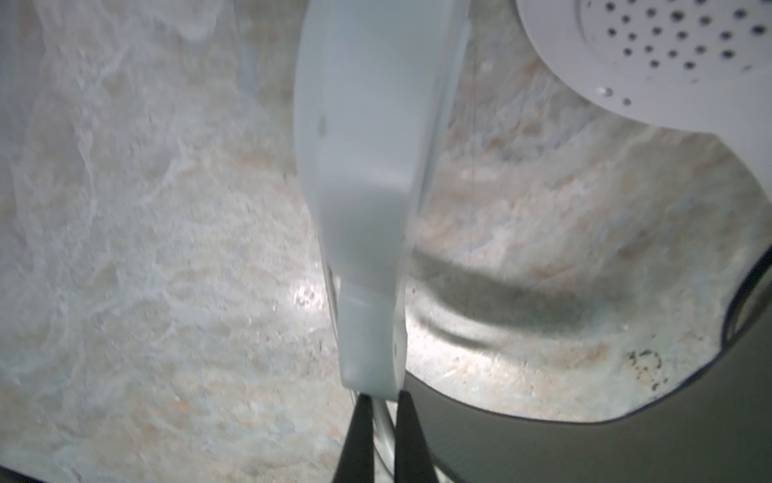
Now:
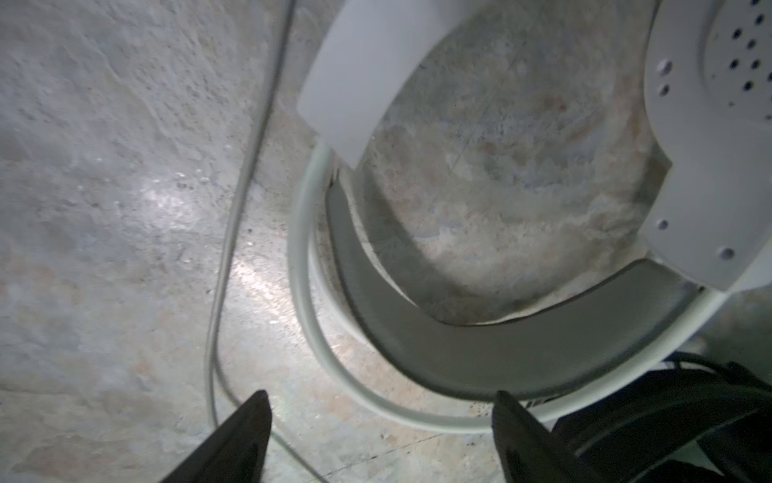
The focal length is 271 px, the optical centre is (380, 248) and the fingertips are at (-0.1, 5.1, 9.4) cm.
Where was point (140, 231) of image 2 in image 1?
[294, 343]
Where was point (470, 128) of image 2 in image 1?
[469, 141]
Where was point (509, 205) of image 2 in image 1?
[548, 172]
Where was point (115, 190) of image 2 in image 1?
[272, 325]
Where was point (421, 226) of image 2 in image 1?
[474, 238]
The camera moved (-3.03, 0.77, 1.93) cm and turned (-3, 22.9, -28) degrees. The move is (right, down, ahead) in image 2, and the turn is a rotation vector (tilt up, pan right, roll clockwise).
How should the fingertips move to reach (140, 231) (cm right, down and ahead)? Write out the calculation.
Match in image 1: (294, 343)
Lens distortion: small, but non-square pixels can throw off triangulation
Estimated depth ≈ 11.8 cm
Right of the camera = (x − centre x) × depth ÷ focal length = (140 − 380) × 11.8 ÷ 271 = -10.5 cm
Down from the camera = (y − centre y) × depth ÷ focal length = (231 − 248) × 11.8 ÷ 271 = -0.7 cm
From the fingertips = (right, down, depth) − fingertips = (-10.5, -0.7, 11.8) − (-0.1, 5.1, 9.4) = (-10.4, -5.8, 2.4) cm
Between the fingers? no
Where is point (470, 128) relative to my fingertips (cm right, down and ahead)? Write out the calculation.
Match in image 1: (469, 141)
Lens distortion: small
Without the rotation = (469, 141) rotated by (3, -22.9, 28) degrees = (402, 160)
Disparity in x = 402 − 470 = -68 px
Pixels from centre = 402 − 380 = 22 px
Depth = (focal length × move right − pixels from centre × move ahead) ÷ disparity = (271 × (-3.03) − 22 × 1.93) ÷ (-68) = (-821.13 − 42.46) ÷ (-68) = -863.59 ÷ (-68) = 12.7 cm
Right of the camera ≈ 4.2 cm
Down from the camera ≈ -5.2 cm
From the fingertips = (right, down, depth) − fingertips = (4.2, -5.2, 12.7) − (-0.1, 5.1, 9.4) = (4.3, -10.3, 3.3) cm
Between the fingers? no
